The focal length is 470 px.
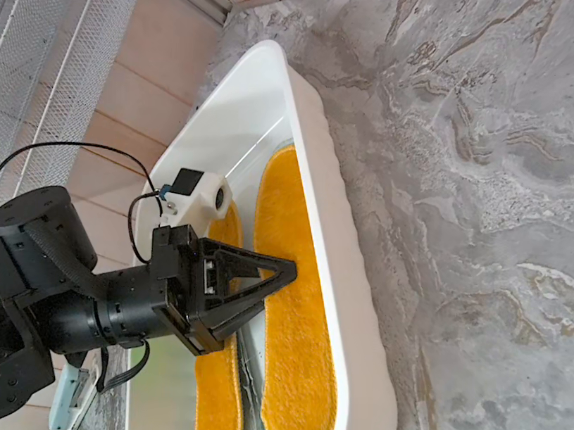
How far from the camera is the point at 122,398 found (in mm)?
585

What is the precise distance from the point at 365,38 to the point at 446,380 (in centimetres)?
29.1

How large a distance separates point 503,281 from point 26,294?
30.2cm

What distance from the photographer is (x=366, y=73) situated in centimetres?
42.3

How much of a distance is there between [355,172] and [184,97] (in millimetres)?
441

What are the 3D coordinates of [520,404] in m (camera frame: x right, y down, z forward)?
(0.121, 0.092, 0.241)

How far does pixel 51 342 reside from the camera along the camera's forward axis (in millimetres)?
330

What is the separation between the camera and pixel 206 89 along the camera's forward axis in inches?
27.40

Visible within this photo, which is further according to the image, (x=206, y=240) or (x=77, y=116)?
(x=77, y=116)

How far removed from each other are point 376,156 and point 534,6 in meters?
0.14

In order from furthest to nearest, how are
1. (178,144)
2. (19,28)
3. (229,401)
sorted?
1. (19,28)
2. (178,144)
3. (229,401)

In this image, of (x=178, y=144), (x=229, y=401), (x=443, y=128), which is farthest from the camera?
(x=178, y=144)

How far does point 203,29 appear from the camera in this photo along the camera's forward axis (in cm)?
74.7

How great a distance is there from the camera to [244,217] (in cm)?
48.2

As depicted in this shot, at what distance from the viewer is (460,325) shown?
280 millimetres

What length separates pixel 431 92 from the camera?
35.8 centimetres

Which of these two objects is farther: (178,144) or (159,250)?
(178,144)

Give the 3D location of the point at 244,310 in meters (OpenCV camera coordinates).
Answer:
(-0.033, 0.068, 0.350)

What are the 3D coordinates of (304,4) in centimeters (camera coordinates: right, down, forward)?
(1.9, -21.6, 54.2)

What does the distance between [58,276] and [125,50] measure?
471 millimetres

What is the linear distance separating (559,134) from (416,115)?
10.9 centimetres

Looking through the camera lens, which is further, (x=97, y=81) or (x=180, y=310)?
(x=97, y=81)

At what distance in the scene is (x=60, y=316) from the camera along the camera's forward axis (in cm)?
32.7
